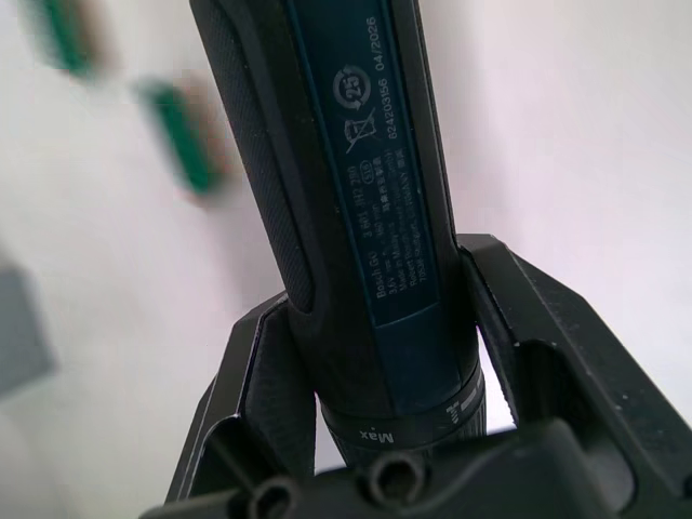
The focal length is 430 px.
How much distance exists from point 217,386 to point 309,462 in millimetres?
22

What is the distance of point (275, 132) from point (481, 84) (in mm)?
100

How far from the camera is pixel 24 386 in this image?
22.3 cm

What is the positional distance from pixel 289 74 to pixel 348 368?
0.158 ft

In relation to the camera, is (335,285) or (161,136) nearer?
(335,285)

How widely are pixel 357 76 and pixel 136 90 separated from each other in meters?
0.15

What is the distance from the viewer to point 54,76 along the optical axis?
187 mm

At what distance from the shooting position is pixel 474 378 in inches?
3.26

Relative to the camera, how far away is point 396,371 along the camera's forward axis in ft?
0.24

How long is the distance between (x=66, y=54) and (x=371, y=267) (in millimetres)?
189

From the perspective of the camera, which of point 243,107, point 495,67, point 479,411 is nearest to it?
point 243,107

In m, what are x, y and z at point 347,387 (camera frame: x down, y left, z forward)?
(0.024, 0.000, 0.077)

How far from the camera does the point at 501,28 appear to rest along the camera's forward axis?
0.13 meters

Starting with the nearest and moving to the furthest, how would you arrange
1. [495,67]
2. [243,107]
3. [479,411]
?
[243,107], [479,411], [495,67]

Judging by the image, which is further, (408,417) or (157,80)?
(157,80)

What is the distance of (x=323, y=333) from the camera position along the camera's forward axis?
0.240 feet

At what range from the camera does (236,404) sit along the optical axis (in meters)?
0.06

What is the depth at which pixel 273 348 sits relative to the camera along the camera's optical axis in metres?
0.07

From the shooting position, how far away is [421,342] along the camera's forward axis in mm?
73

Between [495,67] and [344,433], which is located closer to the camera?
[344,433]

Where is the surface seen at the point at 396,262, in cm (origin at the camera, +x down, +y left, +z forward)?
(0.1, -0.8, 6.7)

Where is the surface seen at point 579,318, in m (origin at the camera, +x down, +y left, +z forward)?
(0.009, -0.034, 0.061)
